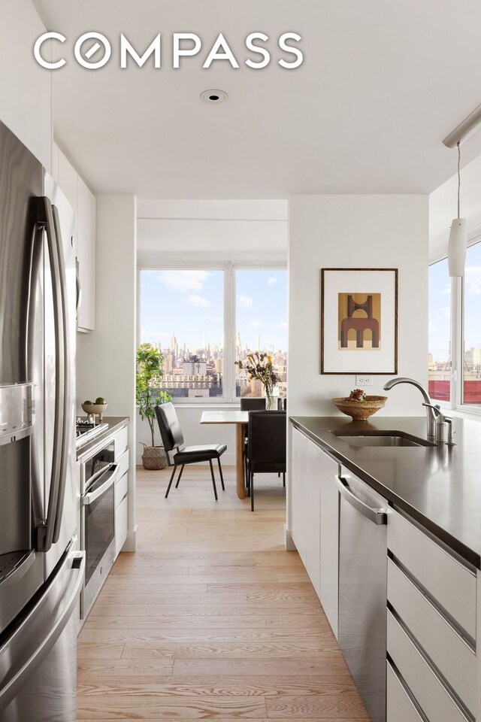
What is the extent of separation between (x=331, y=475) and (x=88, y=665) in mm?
1294

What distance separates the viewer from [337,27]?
181 centimetres

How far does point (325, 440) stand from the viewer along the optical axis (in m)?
2.42

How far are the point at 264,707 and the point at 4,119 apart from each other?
6.95ft

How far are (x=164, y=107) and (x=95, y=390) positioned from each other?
75.2 inches

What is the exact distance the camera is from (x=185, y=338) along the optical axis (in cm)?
669

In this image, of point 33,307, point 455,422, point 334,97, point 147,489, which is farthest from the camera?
point 147,489

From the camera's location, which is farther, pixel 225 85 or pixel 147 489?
pixel 147 489

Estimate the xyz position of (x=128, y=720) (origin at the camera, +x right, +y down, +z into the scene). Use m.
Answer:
(-0.40, 1.27, 1.84)

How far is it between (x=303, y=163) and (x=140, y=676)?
273 cm

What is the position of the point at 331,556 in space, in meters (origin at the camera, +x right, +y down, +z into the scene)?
(0.40, 0.85, 2.26)

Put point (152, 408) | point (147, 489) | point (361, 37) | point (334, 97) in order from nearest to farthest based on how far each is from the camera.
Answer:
point (361, 37) < point (334, 97) < point (147, 489) < point (152, 408)

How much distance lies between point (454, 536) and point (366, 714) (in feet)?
4.11

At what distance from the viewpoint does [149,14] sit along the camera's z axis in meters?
1.76

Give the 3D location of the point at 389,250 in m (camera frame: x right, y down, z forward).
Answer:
(1.04, -0.77, 3.61)

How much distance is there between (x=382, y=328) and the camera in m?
3.60

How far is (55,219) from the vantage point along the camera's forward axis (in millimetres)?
1190

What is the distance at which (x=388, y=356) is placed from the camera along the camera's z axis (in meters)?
3.60

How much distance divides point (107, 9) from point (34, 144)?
55 centimetres

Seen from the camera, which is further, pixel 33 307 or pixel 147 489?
pixel 147 489

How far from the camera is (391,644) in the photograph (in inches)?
57.7

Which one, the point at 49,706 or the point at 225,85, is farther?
the point at 225,85

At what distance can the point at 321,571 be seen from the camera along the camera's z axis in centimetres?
250
